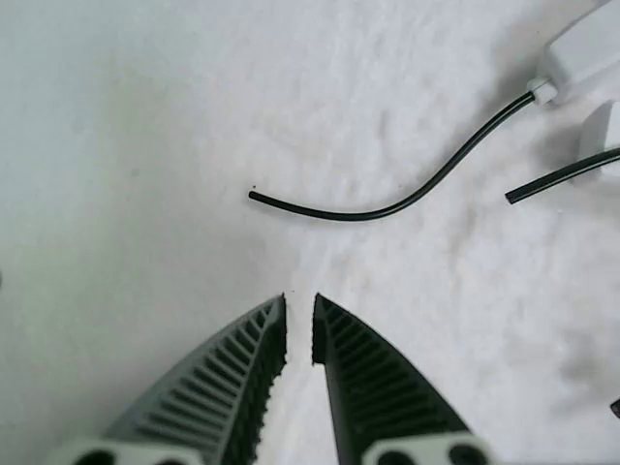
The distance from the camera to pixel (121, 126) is 17.8 centimetres.
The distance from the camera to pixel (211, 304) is 16.5 centimetres.
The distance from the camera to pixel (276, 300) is 12.9 centimetres.
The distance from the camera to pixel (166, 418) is 8.3 centimetres.
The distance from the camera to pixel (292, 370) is 15.8 centimetres.
